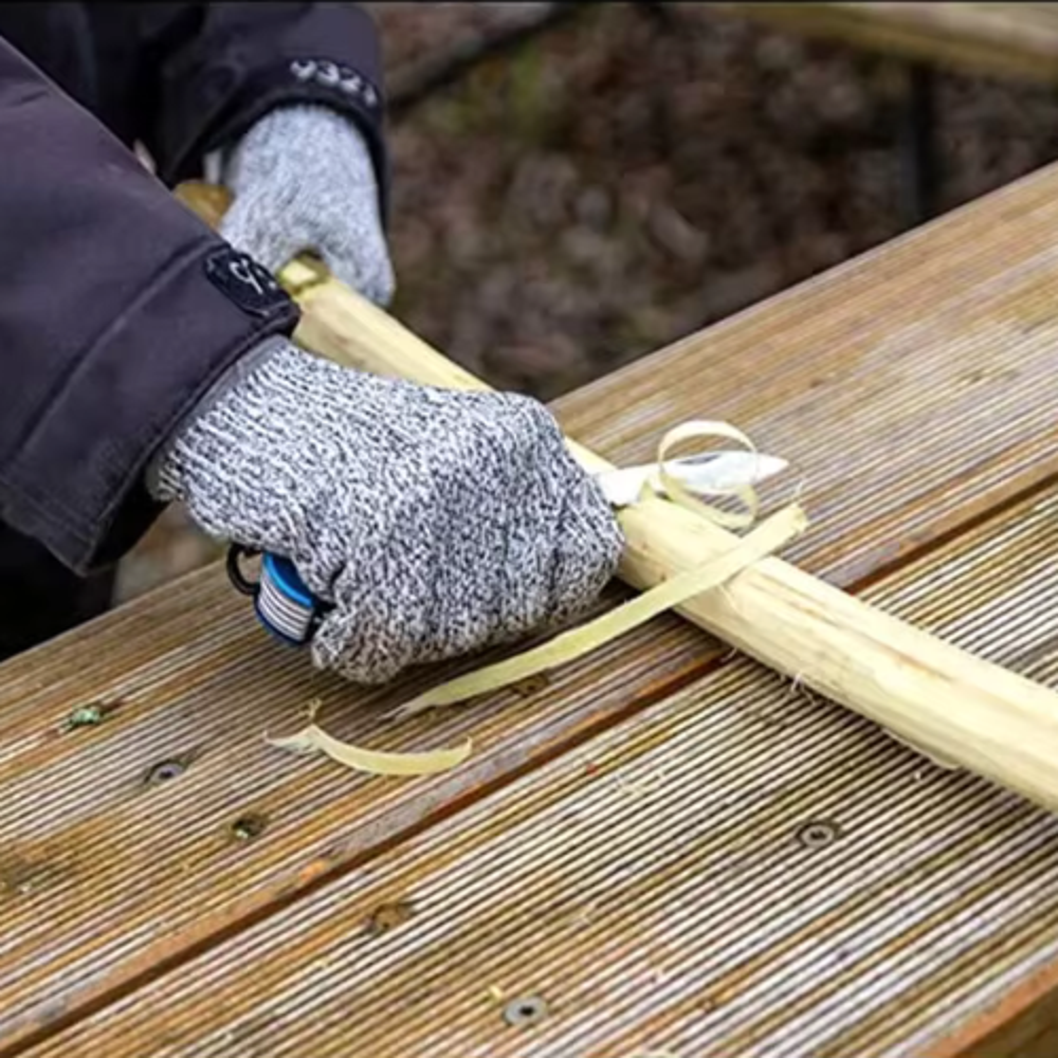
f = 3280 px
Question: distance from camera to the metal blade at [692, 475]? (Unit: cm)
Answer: 117.3 cm

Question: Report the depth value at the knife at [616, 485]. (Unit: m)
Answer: 1.162 m

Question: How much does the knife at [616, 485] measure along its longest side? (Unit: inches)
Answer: 7.3 in

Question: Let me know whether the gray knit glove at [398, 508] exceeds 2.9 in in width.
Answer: Yes

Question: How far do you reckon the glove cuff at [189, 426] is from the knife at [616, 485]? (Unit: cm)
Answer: 15.9 cm

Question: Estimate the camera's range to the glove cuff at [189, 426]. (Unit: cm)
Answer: 110.1 cm

